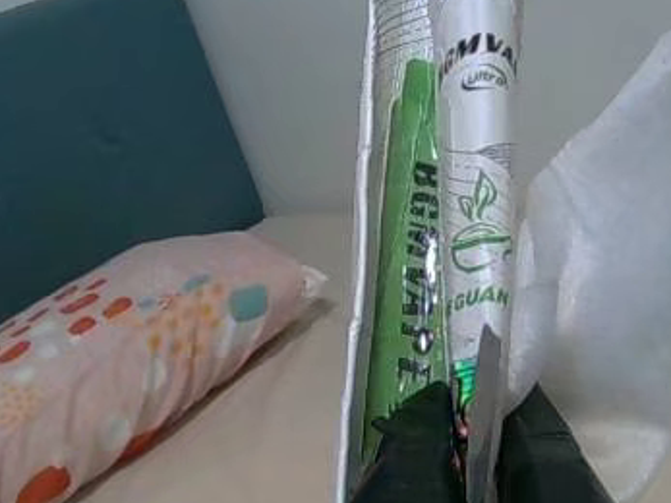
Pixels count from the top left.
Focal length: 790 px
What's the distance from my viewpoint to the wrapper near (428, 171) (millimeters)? It's about 122 millimeters away.
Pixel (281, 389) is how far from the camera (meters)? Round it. Around 0.88 meters.
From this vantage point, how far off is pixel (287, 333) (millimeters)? Looks like 985 millimeters.
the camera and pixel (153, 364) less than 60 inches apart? yep
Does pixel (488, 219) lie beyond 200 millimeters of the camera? nope
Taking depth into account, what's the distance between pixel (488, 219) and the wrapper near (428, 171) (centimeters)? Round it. Roughly 2 centimeters.
